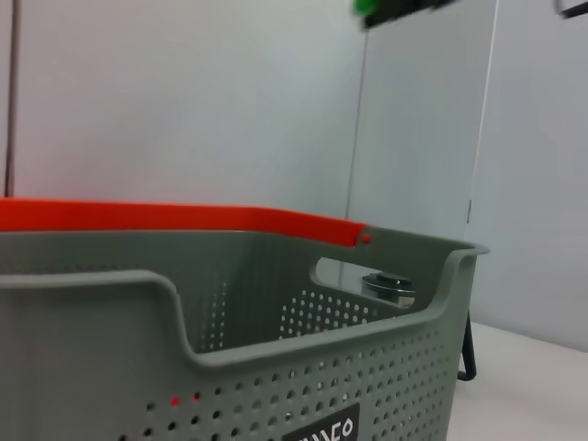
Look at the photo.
The depth at pixel (215, 261) is 52.7 centimeters.
From the camera's viewpoint, the closer of pixel (208, 241) and pixel (62, 315) is pixel (62, 315).
As for the storage bin located at (275, 367) and pixel (96, 282), the farther away is the storage bin located at (275, 367).
